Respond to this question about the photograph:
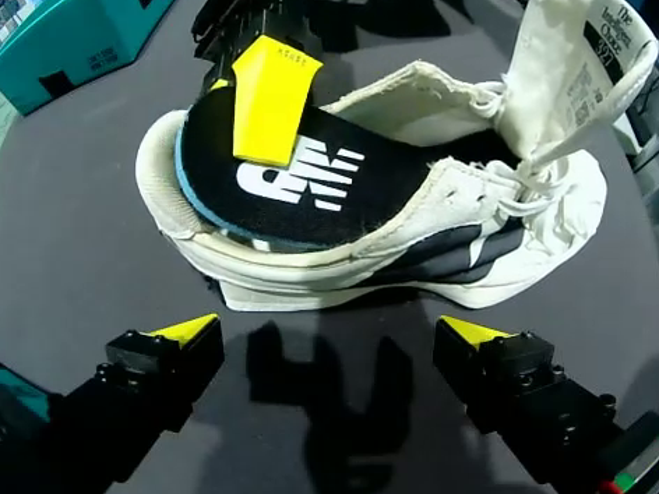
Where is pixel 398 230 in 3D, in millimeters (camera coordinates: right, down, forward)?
(22, -5, 93)

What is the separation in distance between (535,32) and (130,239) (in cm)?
28.5

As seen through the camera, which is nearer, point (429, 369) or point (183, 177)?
point (183, 177)

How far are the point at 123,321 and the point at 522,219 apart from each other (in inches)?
10.43

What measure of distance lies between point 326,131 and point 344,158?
0.50 inches

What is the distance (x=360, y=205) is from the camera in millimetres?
108

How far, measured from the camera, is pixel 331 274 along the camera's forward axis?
0.359 ft

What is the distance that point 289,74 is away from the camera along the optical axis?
0.266 feet

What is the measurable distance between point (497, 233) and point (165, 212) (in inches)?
5.49

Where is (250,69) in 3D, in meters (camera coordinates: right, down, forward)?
(-0.026, -0.055, 0.078)

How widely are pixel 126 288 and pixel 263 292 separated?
0.121 m

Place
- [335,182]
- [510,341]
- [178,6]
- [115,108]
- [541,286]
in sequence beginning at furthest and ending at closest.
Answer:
1. [178,6]
2. [115,108]
3. [541,286]
4. [335,182]
5. [510,341]

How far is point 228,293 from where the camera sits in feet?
0.549

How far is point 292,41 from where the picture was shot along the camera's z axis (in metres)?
0.079

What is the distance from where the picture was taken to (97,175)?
21.8cm

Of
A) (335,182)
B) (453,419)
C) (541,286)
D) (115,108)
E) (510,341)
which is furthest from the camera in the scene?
(115,108)

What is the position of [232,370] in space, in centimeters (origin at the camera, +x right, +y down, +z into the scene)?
(-6.2, 8.0, 17.1)

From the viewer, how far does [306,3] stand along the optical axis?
85 millimetres

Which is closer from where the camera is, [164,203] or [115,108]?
[164,203]

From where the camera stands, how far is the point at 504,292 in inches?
6.13

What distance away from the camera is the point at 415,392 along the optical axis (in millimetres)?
164

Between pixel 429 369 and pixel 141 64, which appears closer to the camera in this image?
pixel 429 369

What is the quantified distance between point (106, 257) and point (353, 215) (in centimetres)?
21.3
